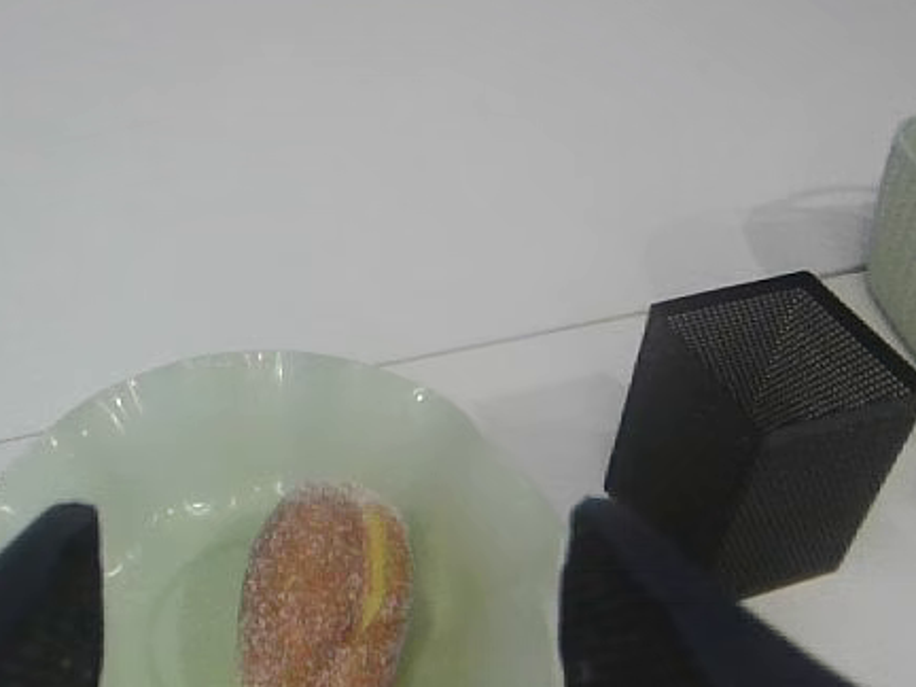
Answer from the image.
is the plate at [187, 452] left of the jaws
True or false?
True
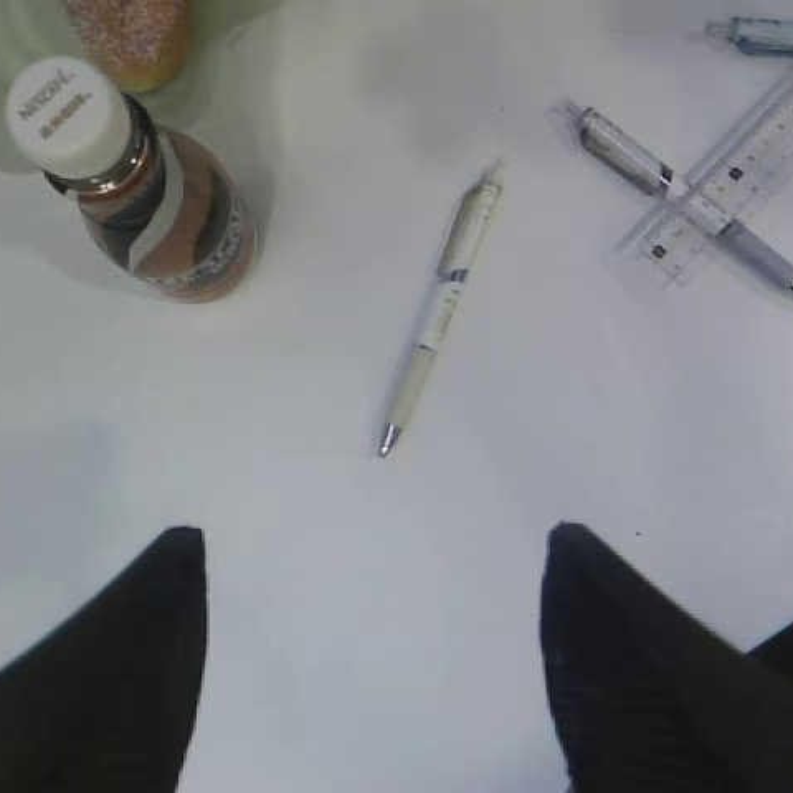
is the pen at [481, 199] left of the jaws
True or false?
False
